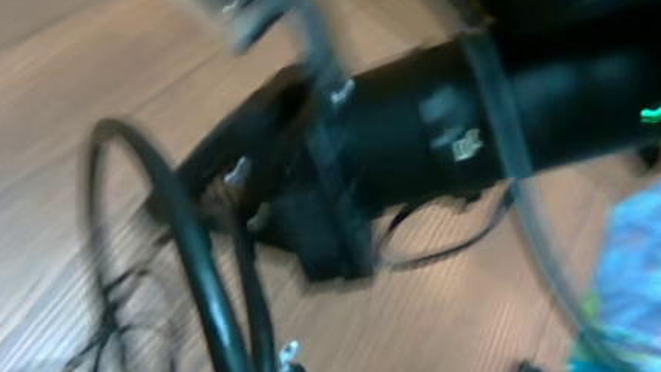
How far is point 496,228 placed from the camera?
0.75 m

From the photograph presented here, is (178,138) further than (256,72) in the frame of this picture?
No

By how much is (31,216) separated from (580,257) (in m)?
0.76

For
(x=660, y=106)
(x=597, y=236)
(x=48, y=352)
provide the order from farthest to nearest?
(x=597, y=236) → (x=48, y=352) → (x=660, y=106)

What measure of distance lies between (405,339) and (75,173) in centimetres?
42.9

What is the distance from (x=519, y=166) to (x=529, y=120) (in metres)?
0.02

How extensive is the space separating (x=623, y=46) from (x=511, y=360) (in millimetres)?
565

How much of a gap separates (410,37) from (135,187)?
0.56 m

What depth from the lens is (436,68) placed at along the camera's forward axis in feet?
0.59

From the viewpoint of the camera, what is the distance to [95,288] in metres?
0.48

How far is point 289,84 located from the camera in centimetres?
19.8

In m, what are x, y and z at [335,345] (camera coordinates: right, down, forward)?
(0.004, 0.180, 0.558)

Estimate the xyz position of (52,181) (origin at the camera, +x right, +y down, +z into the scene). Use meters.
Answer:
(-0.308, -0.006, 0.521)

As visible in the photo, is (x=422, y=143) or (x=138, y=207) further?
(x=138, y=207)

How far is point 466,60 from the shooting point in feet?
0.58

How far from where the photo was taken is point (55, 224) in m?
0.50

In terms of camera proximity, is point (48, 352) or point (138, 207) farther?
point (138, 207)

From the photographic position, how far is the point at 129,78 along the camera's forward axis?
0.64 m

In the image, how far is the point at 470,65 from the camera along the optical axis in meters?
0.17

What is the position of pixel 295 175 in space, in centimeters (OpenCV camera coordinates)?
(-1.2, -0.4, 17.1)

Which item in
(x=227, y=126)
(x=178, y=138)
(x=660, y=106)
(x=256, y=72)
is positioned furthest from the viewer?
(x=256, y=72)

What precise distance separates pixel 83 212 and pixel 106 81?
0.628 ft

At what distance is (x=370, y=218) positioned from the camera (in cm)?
19.7
